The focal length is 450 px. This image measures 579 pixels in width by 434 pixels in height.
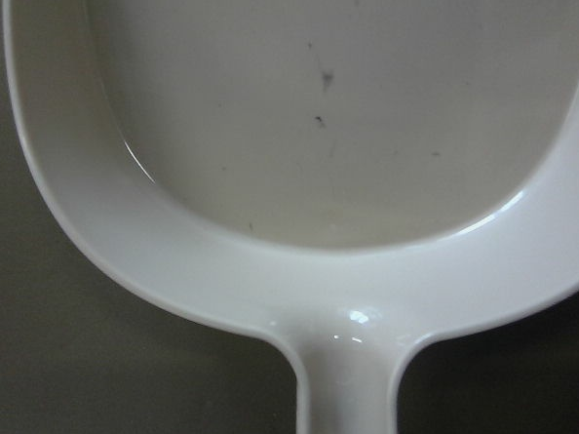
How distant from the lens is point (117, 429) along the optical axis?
0.672ft

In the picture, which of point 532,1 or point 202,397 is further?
point 202,397

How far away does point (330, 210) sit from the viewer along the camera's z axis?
0.191 metres

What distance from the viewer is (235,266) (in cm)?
18.8

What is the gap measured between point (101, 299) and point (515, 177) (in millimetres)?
184

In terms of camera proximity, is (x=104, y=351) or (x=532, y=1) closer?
(x=532, y=1)

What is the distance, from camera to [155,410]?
20.4cm

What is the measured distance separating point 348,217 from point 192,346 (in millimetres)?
89

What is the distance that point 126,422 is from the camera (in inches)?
8.04

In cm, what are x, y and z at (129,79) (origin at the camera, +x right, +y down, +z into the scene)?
(-6.6, -5.7, 18.6)

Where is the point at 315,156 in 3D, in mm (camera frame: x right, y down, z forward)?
(11, -25, 188)

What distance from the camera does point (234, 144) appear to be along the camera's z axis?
0.188m

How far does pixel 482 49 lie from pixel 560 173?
2.32 inches

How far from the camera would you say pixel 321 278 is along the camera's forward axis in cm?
18.6

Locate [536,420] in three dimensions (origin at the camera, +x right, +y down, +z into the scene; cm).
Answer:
(10.9, 9.0, 20.1)

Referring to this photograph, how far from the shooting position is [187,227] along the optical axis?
0.193 m

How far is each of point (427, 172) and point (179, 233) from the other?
0.106m

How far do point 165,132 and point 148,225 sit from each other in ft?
0.130

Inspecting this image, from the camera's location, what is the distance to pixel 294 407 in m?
0.202
